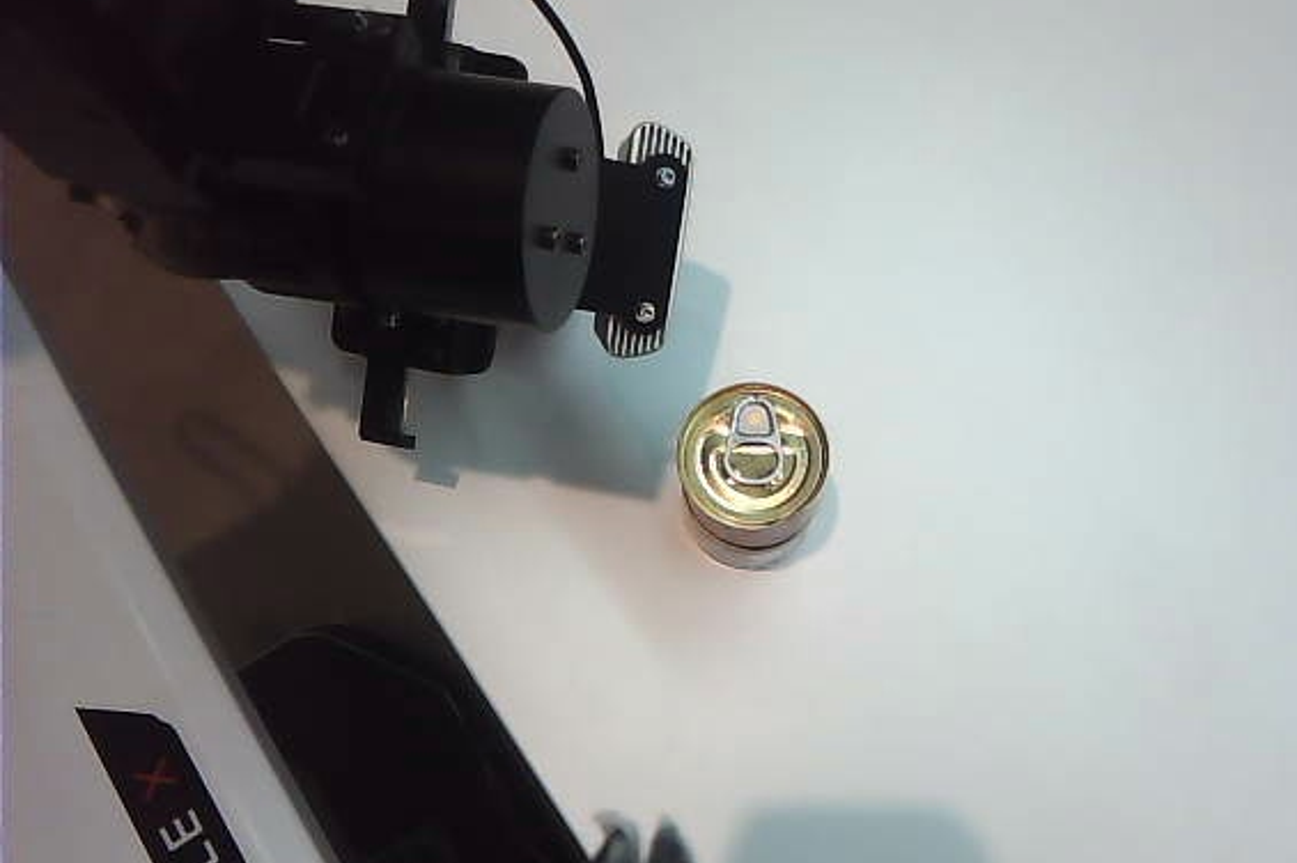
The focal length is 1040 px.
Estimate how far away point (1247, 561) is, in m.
0.43
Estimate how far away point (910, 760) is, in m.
0.40
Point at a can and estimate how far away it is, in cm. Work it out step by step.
Location: (751, 441)
Edges: (680, 475), (825, 475)
Span in pixels = 825 - 680 = 145 px
Physical span ~ 5.1 cm
Depth = focal length * physical span / span in pixels = 1040 * 5.1 / 145 = 36.6 cm
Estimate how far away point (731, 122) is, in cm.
49.2
